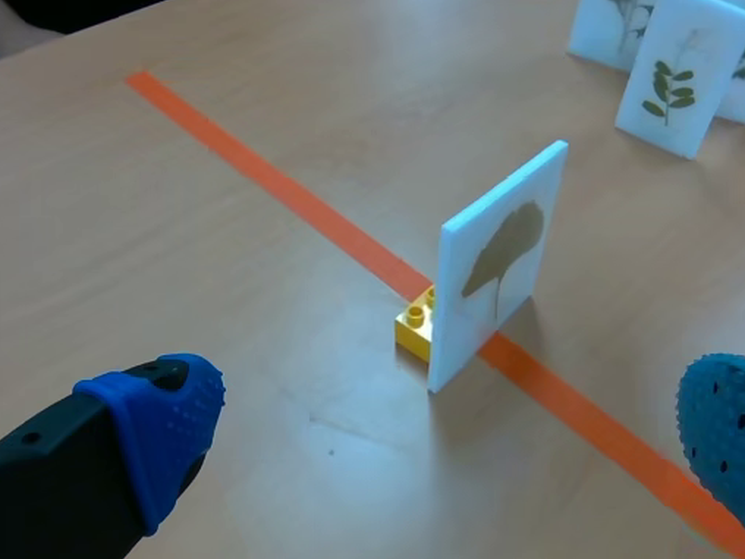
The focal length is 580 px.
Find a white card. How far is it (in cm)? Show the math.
Position in the image: (698, 34)
Endpoints: (639, 52), (726, 88)
Size in the image = sqrt((726 - 639)^2 + (88 - 52)^2) = 94 px
True size: about 6.0 cm
Depth = focal length * true size / size in the image = 580 * 6.0 / 94 = 37.0 cm
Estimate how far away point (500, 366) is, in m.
0.302
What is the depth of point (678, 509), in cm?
25.9
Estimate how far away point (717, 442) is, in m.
0.101
